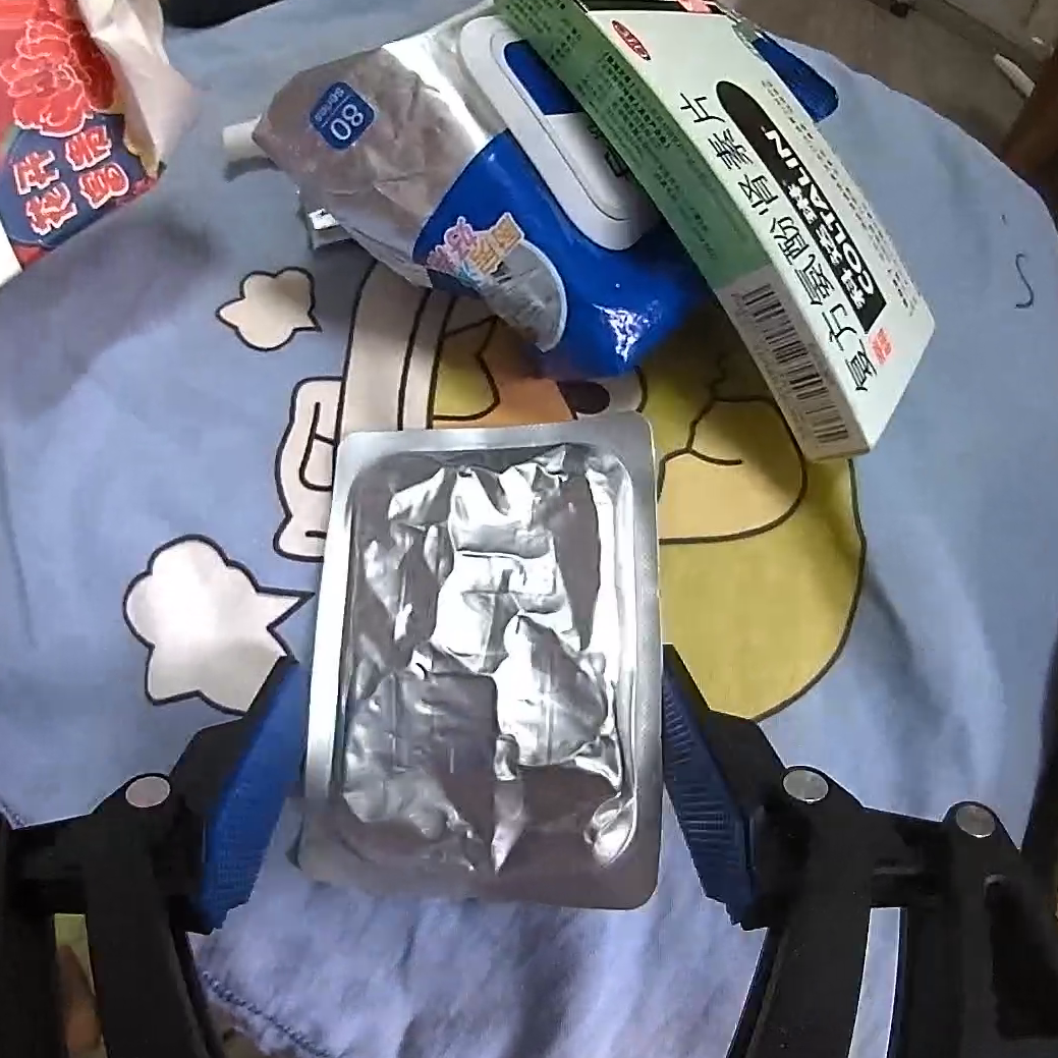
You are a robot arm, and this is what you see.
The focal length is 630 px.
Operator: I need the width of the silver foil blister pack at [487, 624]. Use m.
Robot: 0.064 m
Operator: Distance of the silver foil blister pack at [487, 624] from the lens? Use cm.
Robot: 11.0 cm
